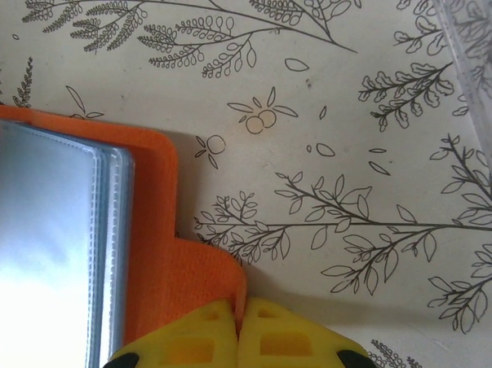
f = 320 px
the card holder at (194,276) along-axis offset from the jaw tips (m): 0.008
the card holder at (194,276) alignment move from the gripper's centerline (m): 0.013 left, 0.008 up
